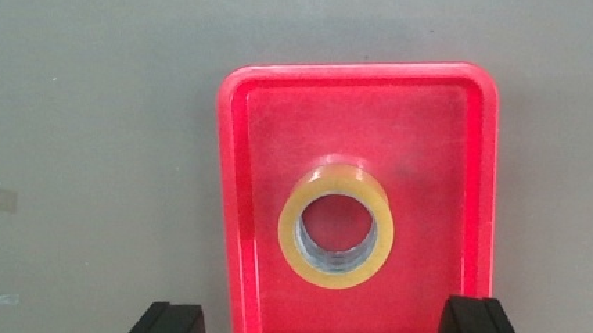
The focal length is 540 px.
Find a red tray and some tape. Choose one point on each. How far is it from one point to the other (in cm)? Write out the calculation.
Red tray: at (416, 124), depth ≈ 53.7 cm
Tape: at (326, 269), depth ≈ 52.5 cm
Gap in the image plane ≈ 16.8 cm
Depth gap = 53.7 − 52.5 = 1.2 cm
Total distance = √(gap in the image plane² + depth gap²) = √(16.8² + 1.2²) = 16.8 cm
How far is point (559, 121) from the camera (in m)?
0.536
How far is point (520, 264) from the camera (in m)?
0.566
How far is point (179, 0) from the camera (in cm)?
51.4
